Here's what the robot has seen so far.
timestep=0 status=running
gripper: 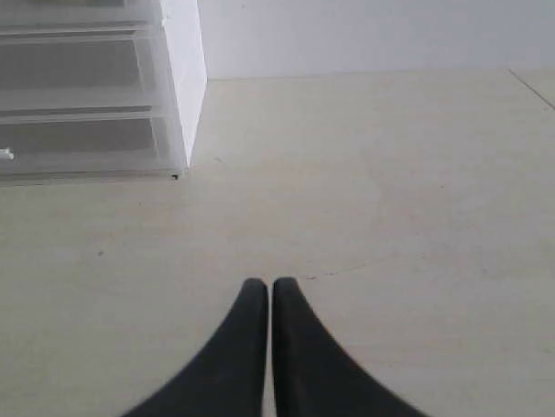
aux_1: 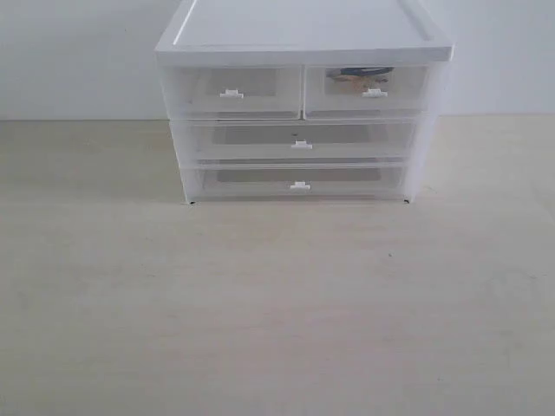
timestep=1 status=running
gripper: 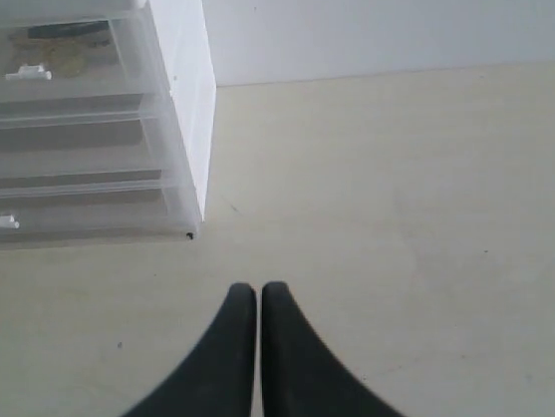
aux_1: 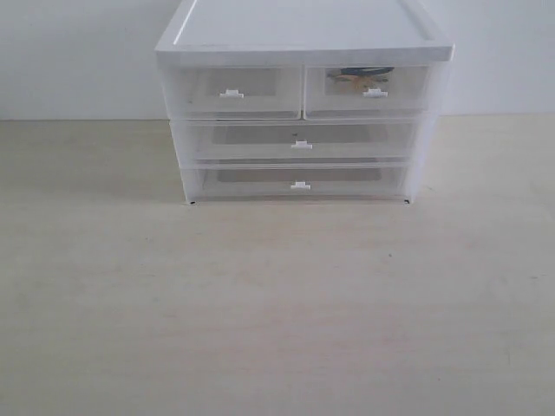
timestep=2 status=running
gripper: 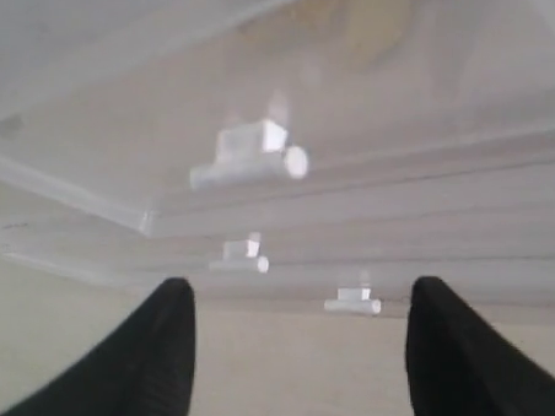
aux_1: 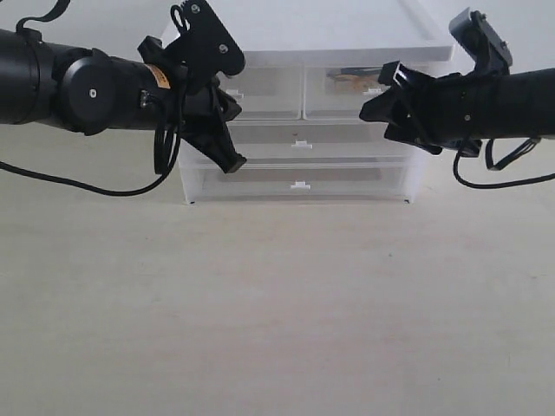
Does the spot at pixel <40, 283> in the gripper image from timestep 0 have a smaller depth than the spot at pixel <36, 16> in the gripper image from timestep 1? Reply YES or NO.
NO
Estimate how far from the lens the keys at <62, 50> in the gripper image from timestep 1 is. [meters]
0.332
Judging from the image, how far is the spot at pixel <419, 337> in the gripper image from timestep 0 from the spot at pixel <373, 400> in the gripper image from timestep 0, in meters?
0.261
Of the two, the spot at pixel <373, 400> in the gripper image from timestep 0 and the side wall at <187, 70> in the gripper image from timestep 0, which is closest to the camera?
spot at pixel <373, 400> in the gripper image from timestep 0
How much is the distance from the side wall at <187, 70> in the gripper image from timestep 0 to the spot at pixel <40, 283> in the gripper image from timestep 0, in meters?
0.258
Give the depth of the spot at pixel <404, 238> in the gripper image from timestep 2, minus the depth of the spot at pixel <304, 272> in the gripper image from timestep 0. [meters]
-0.157
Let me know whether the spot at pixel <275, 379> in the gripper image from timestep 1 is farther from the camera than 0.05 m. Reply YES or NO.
YES
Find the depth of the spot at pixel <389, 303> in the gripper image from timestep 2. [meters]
0.292
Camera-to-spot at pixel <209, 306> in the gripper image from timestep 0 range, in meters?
0.334
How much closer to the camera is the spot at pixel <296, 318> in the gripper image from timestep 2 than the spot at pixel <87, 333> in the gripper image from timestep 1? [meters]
0.054
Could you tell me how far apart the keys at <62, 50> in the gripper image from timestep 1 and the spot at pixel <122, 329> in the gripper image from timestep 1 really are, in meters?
0.221
